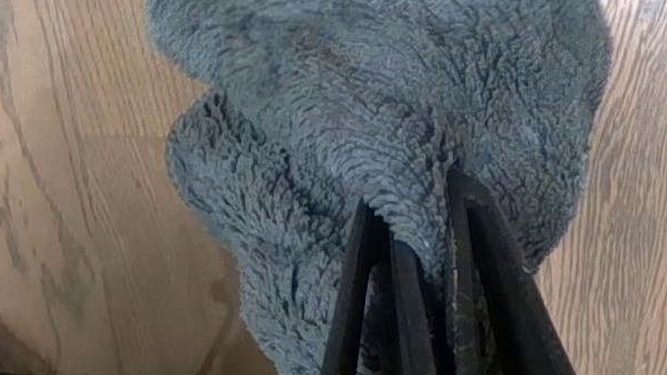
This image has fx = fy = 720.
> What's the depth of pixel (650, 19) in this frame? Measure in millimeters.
437 millimeters.
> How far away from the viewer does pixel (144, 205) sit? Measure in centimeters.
50.1 centimeters.
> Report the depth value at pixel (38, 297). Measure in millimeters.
532 millimeters.
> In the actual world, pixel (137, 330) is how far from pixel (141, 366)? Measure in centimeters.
3.2 centimeters.
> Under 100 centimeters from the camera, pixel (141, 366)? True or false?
True.
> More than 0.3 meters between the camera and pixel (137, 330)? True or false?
True.
